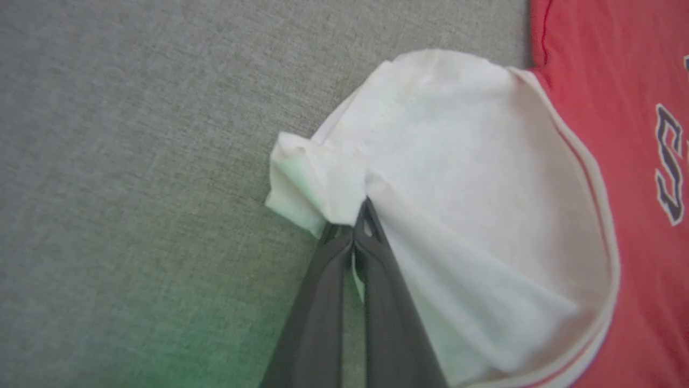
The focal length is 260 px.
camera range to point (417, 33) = 11.5 cm
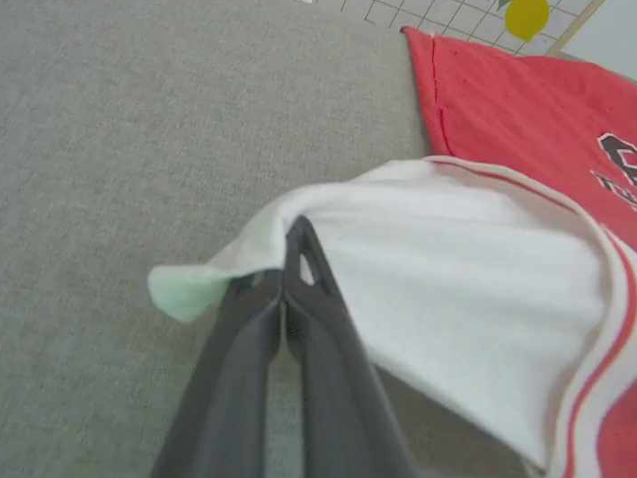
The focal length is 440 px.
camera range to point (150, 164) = 19.1 cm
